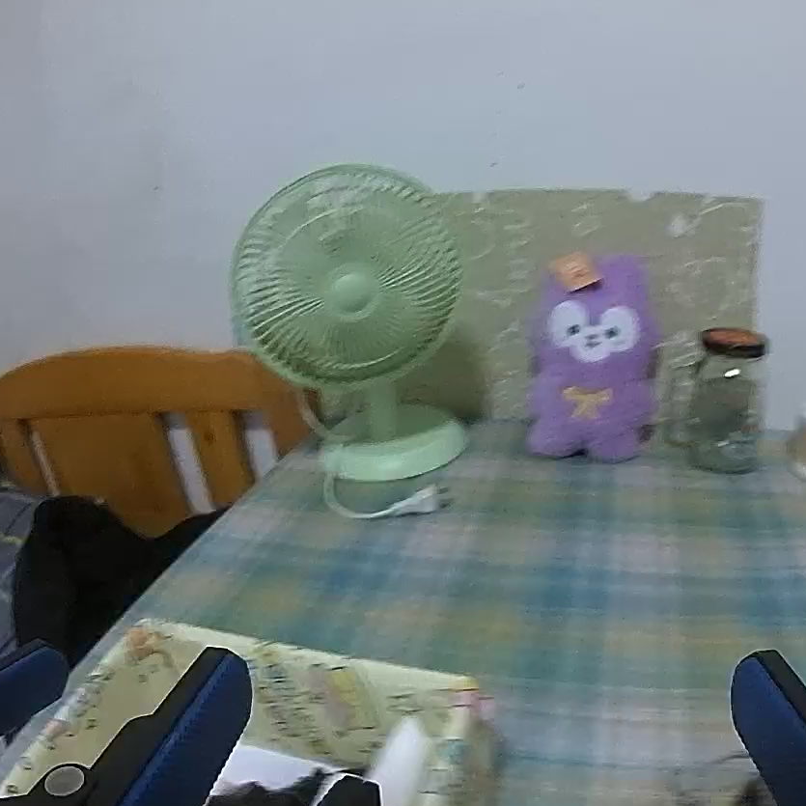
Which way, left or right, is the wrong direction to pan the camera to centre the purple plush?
Left.

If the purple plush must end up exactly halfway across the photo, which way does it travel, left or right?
Left.

